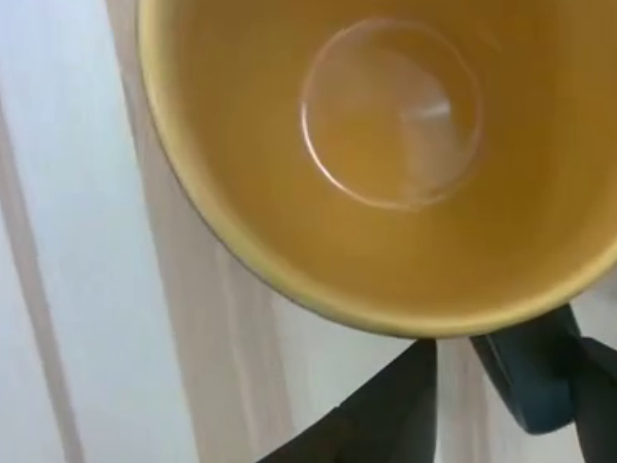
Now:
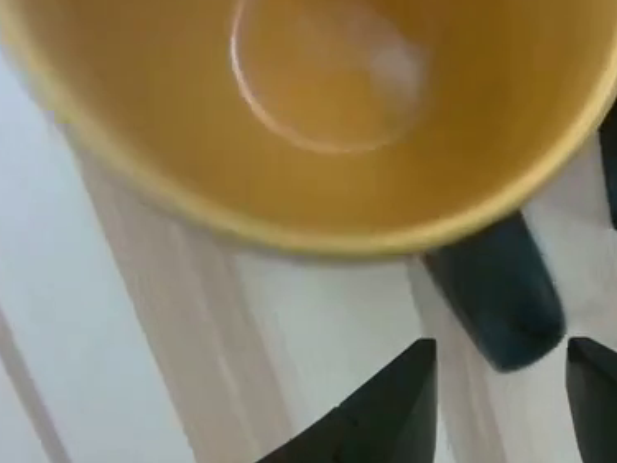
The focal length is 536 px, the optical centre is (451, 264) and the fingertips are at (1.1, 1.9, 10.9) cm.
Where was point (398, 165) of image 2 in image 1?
[435, 227]
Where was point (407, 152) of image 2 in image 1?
[444, 216]
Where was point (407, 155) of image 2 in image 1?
[444, 219]
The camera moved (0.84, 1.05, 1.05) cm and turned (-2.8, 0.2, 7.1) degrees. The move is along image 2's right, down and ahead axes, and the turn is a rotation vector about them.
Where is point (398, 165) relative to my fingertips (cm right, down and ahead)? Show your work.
Same point in image 1: (435, 227)
Lens distortion: small
With the camera's turn undone = (435, 227) rotated by (2.8, -0.2, -7.1) degrees = (427, 203)
Shift in y = 203 − 165 = 38 px
Pixels from centre = 203 − 264 = -61 px
Depth = (focal length × move down − pixels from centre × move ahead) / shift = (536 × 1.05 − (-61) × 1.05) / 38 = (562.8 − (-64.05)) / 38 = 626.85 / 38 = 16.5 cm
Right of the camera = (x − centre x) × depth / focal length = (398 − 451) × 16.5 / 536 = -1.6 cm
Down from the camera = (y − centre y) × depth / focal length = (165 − 264) × 16.5 / 536 = -3.0 cm
From the fingertips = (right, down, depth) − fingertips = (-1.6, -3.0, 16.5) − (1.1, 1.9, 10.9) = (-2.7, -4.9, 5.6) cm
Between the fingers? no
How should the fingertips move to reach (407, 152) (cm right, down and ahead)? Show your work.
Same point in image 1: (444, 216)
Lens distortion: small
With the camera's turn undone = (444, 216) rotated by (2.8, -0.2, -7.1) degrees = (435, 191)
Shift in y = 191 − 152 = 39 px
Pixels from centre = 191 − 264 = -73 px
Depth = (focal length × move down − pixels from centre × move ahead) / shift = (536 × 1.05 − (-73) × 1.05) / 39 = (562.8 − (-76.65)) / 39 = 639.45 / 39 = 16.4 cm
Right of the camera = (x − centre x) × depth / focal length = (407 − 451) × 16.4 / 536 = -1.3 cm
Down from the camera = (y − centre y) × depth / focal length = (152 − 264) × 16.4 / 536 = -3.4 cm
From the fingertips = (right, down, depth) − fingertips = (-1.3, -3.4, 16.4) − (1.1, 1.9, 10.9) = (-2.4, -5.3, 5.5) cm
Between the fingers? no
